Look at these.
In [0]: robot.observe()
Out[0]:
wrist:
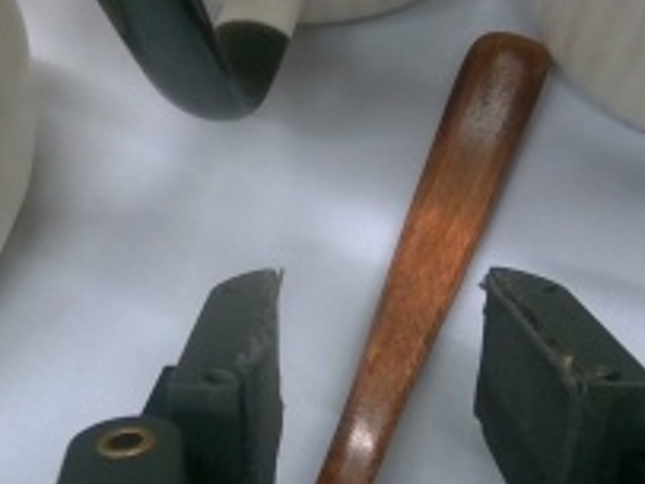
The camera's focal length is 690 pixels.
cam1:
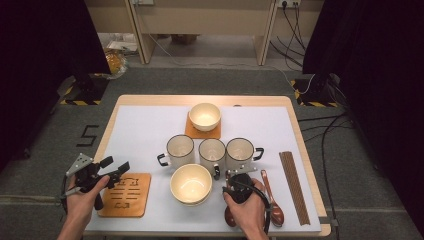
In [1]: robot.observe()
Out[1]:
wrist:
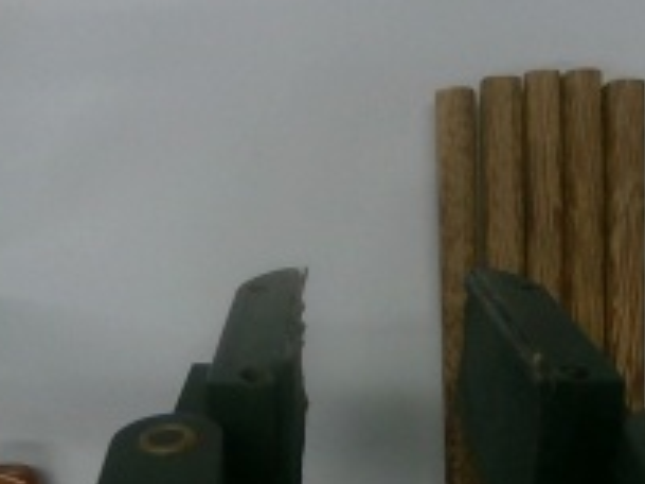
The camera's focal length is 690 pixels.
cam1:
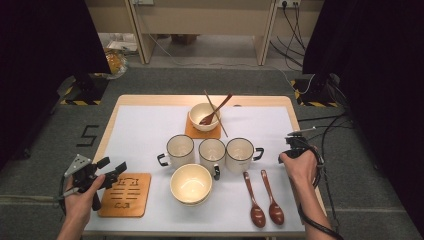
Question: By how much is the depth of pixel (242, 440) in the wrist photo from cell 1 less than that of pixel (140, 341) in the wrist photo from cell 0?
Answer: 5 cm

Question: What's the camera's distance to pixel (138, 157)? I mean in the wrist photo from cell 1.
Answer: ~14 cm

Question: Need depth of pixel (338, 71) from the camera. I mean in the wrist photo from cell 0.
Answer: ~14 cm

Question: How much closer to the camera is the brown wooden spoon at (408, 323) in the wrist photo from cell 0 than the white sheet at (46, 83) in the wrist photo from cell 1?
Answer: 2 cm

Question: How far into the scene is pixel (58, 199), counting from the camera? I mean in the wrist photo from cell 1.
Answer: ~14 cm

